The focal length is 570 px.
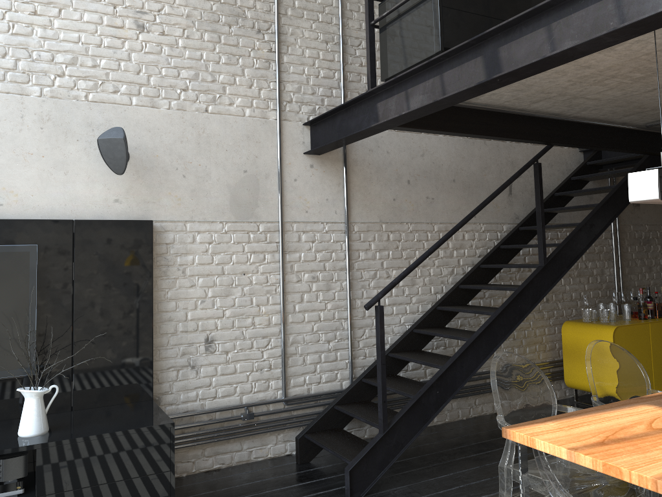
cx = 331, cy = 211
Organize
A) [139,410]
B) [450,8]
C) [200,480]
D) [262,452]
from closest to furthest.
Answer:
[450,8] → [139,410] → [200,480] → [262,452]

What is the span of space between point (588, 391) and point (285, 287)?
309 centimetres

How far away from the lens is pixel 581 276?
19.3ft

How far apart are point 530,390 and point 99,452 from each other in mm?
2235

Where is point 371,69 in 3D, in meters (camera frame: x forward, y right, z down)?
(3.68, 0.26, -0.91)

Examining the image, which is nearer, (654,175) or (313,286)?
(654,175)

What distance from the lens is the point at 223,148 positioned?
13.7ft

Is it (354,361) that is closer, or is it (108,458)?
(108,458)

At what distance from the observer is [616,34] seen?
2.17 m

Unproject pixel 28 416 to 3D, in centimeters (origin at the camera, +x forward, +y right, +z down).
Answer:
(299, -158, 107)

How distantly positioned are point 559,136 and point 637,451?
283cm

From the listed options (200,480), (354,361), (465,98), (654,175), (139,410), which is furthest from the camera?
(354,361)

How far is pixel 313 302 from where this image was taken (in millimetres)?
4422

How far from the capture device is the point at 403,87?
3.42m

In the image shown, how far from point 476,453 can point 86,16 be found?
407 centimetres

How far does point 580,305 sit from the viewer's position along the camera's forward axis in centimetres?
583

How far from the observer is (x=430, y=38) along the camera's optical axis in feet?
10.6

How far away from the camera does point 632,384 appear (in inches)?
122

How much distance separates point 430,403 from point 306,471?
98 centimetres

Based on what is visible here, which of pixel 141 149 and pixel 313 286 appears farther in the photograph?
pixel 313 286

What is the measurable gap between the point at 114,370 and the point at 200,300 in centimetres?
71

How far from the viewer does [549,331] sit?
5596mm

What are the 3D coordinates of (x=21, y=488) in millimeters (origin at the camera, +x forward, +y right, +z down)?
(2871, -1552, 1389)
